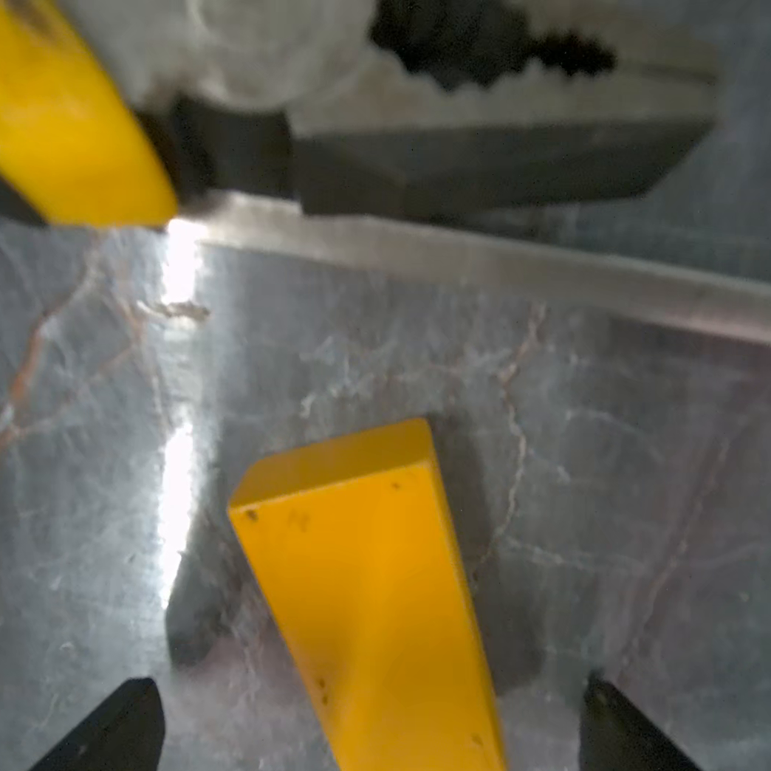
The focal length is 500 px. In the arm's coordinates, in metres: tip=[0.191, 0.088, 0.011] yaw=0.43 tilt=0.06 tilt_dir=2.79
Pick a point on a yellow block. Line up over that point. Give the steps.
Yellow block: at (371, 616)
Spot straight below the gripper: (364, 709)
Error right in the picture ≈ 0.002 m
Error up in the picture ≈ 0.031 m
Picture right, in the arm's axes = (cos(yaw), sin(yaw)) = (cos(0.43), sin(0.43)) = (0.909, 0.417)
Picture up, in the arm's axes = (-sin(yaw), cos(yaw)) = (-0.417, 0.909)
Move = error right × picture right + error up × picture up = 0.002 × (0.909, 0.417) + 0.031 × (-0.417, 0.909) = (-0.011, 0.029) m
New position = tip + move = (0.191, 0.088) + (-0.011, 0.029) = (0.180, 0.117) m
Distance to move = √((-0.011)² + 0.029²) = 0.031 m
Lined up before the move (within 0.02 m)? 0.031 ≥ 0.02, so no
